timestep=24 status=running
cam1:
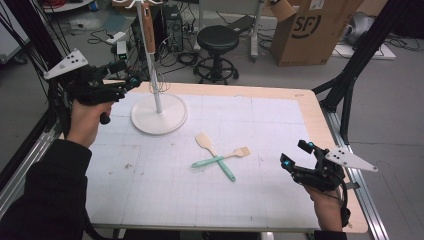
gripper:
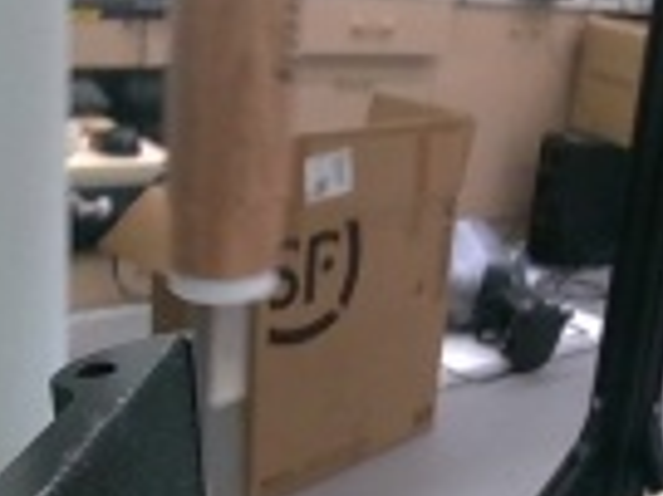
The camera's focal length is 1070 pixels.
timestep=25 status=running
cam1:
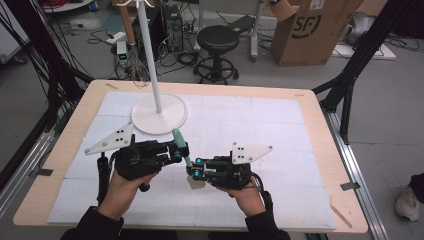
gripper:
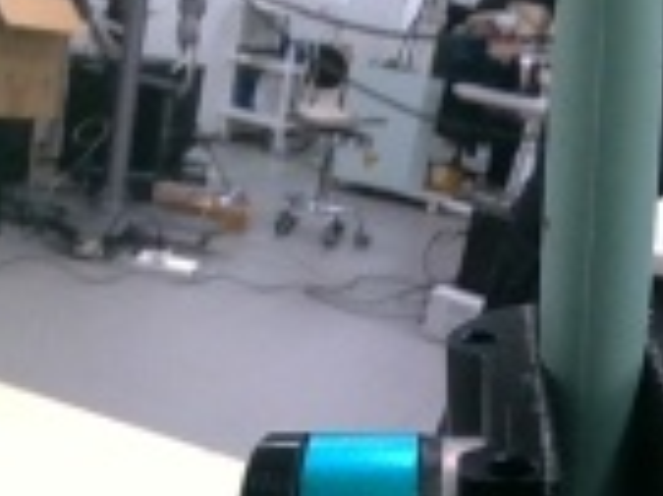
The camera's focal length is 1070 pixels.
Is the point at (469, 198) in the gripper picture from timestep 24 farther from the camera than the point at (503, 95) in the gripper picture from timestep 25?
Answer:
no
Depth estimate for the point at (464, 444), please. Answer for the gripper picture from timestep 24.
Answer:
2.18 m
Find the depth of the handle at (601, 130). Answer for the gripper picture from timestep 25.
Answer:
0.09 m
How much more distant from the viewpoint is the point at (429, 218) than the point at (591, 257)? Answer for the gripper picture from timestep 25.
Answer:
5.17 m
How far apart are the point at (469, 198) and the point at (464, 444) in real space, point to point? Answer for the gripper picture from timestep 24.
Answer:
1.40 m
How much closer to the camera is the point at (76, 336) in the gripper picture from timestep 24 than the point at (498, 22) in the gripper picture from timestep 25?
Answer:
3.07 m
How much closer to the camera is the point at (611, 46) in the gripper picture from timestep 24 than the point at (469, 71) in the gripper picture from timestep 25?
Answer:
2.15 m
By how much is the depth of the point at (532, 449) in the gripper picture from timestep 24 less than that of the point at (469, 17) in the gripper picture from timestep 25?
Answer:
3.57 m
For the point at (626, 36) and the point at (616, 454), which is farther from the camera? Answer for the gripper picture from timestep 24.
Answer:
the point at (626, 36)
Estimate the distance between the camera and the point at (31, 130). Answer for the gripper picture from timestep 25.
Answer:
3.72 m
